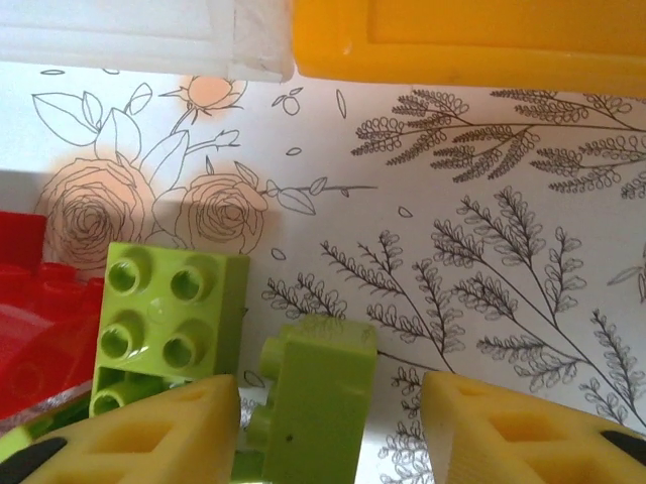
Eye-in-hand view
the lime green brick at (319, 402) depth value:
81 millimeters
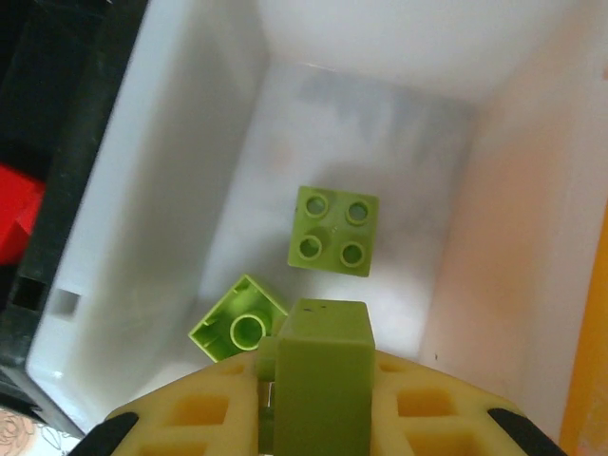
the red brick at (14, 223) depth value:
153 millimeters
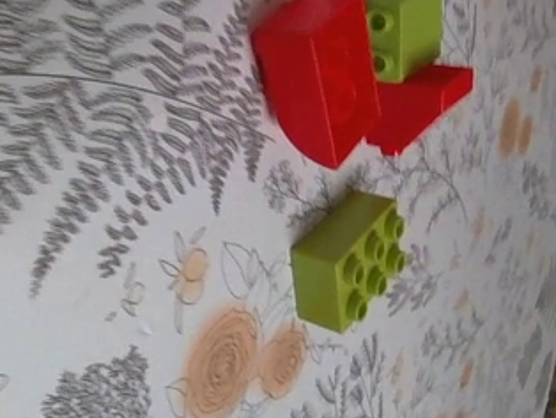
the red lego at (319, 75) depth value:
197 millimeters
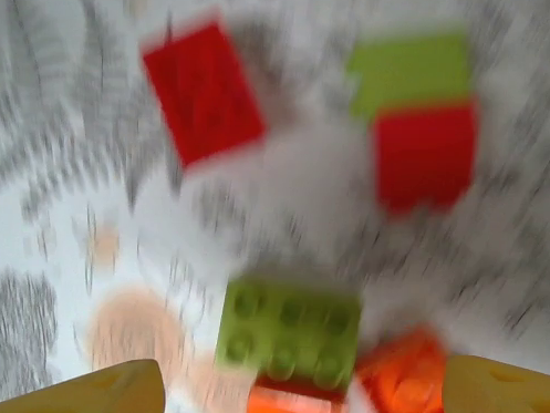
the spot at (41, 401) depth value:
74 millimeters
